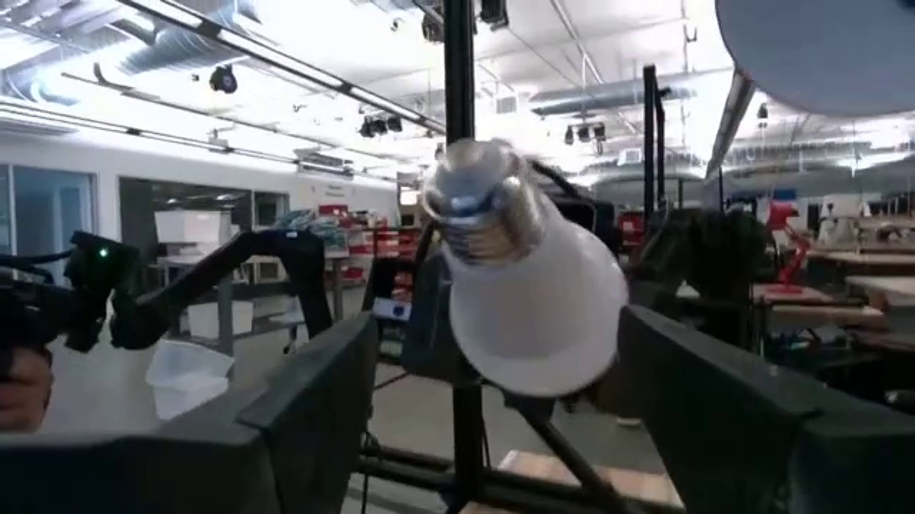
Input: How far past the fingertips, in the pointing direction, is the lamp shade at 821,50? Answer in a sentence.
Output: Only counting the approach direction, the lamp shade at 821,50 is forward of the fingertip plane by 4.3 inches.
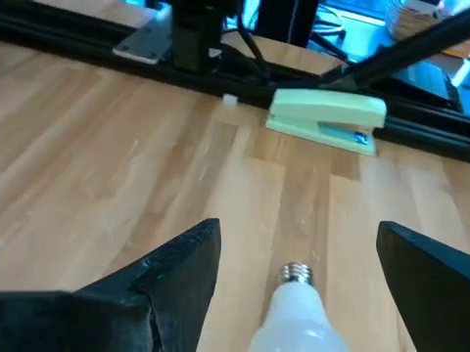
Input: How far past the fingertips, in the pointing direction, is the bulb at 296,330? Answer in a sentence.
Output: Only counting the approach direction, the bulb at 296,330 is forward of the fingertip plane by 1.1 inches.
